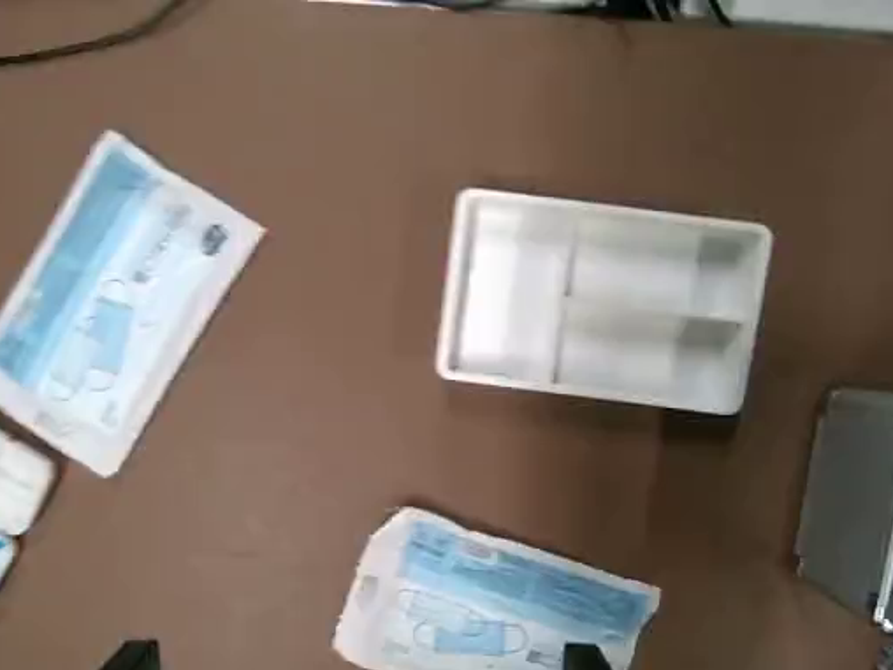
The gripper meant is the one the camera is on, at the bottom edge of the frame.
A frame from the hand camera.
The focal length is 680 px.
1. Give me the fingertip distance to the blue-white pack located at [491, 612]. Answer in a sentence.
The Euclidean distance from the gripper fingertips to the blue-white pack located at [491, 612] is 424 millimeters.
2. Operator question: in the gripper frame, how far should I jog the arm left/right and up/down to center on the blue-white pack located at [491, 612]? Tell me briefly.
It's 75 millimeters right and 148 millimeters down.
